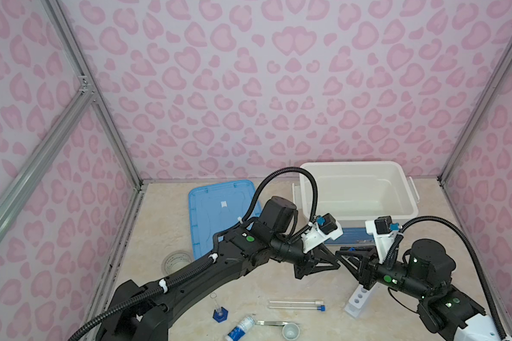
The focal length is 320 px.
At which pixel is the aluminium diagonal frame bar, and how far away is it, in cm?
(84, 99), 89.1 cm
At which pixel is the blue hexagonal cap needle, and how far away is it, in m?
(219, 314), 0.892 m
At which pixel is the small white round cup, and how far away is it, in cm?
(291, 331), 85.6 cm
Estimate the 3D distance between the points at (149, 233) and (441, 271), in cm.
88.1
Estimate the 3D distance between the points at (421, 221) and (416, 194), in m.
0.342
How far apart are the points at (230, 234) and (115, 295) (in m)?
0.221
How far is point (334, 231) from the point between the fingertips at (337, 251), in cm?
9.0
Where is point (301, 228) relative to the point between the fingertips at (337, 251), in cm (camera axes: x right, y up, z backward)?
-9.0, 5.9, 8.4
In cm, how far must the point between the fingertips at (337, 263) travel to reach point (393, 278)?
13.6
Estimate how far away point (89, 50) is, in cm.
89.0
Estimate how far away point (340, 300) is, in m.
0.921
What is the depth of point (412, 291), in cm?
62.8
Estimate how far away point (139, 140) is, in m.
1.122
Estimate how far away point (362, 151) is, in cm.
116.9
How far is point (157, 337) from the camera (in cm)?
44.0
